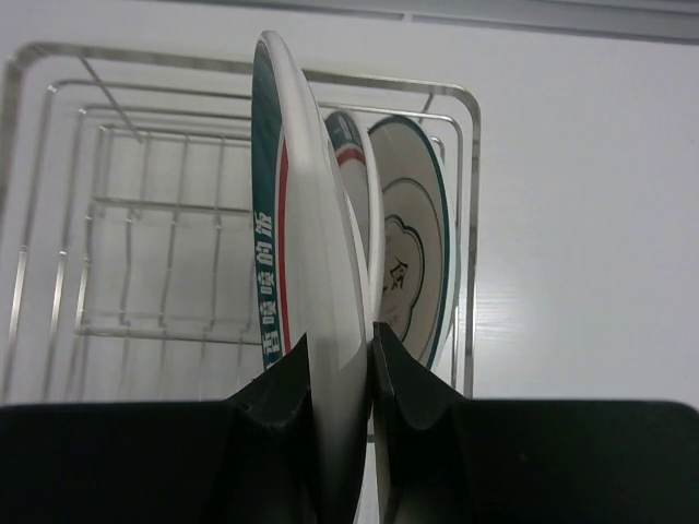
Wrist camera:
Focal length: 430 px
3D distance between point (599, 141) and point (368, 229) (cm): 34
farther of point (599, 141) and point (368, 229): point (599, 141)
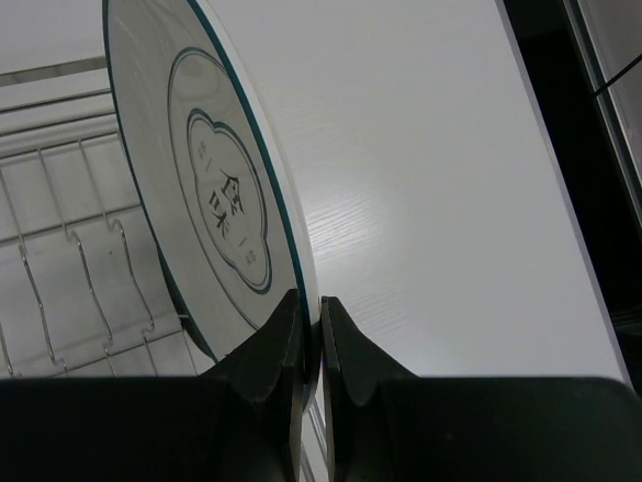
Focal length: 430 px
3D distance between point (426, 115) and point (429, 286) (cm): 18
